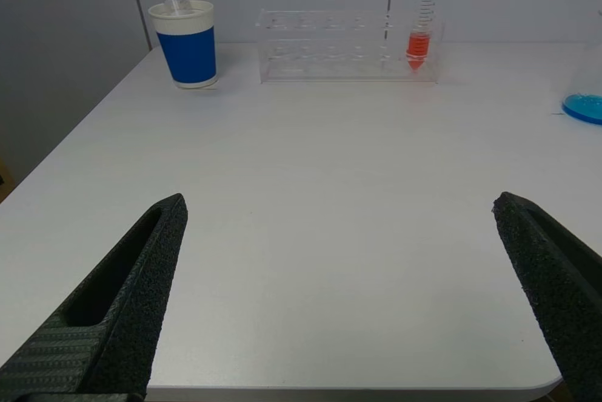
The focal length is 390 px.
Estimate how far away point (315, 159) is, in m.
0.382
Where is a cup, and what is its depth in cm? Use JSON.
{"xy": [188, 45], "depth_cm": 48.1}
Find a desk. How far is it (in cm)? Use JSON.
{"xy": [316, 200], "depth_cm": 33.4}
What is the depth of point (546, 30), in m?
0.652
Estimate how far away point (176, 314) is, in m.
0.247
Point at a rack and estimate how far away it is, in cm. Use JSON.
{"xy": [347, 45], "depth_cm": 51.4}
